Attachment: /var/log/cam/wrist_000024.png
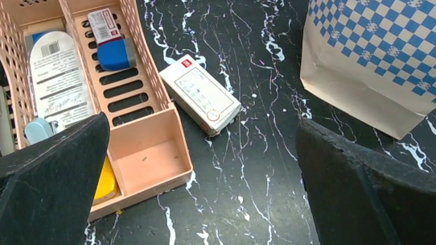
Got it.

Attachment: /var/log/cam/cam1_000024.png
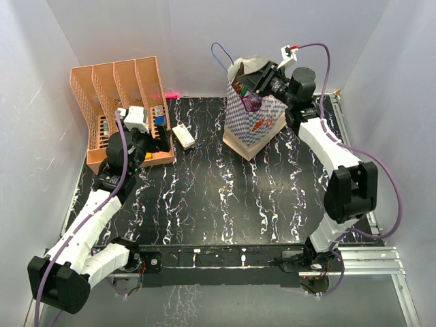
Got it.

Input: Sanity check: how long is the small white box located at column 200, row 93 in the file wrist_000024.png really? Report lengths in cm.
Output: 11.9 centimetres.
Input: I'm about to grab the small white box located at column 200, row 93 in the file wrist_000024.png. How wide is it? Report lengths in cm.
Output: 5.9 centimetres.
